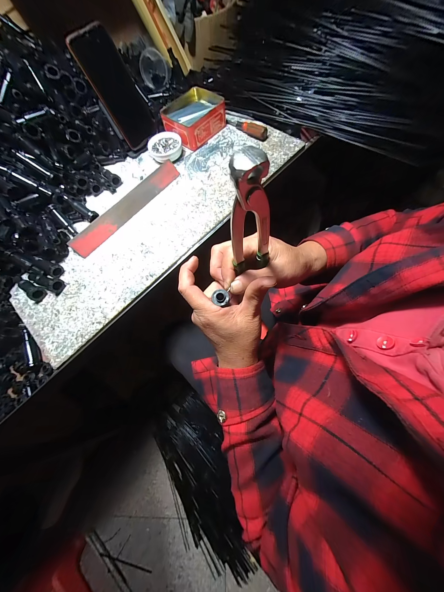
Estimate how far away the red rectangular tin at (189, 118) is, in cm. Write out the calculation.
Endpoints: (166, 131), (214, 92)
Physical size ~ 13.9 cm
Apparent size = sqrt((214 - 166)**2 + (131 - 92)**2) = 62 px
Focal length ~ 200 px
Distance = focal length * physical size / apparent size = 200 * 13.9 / 62 = 44.8 cm
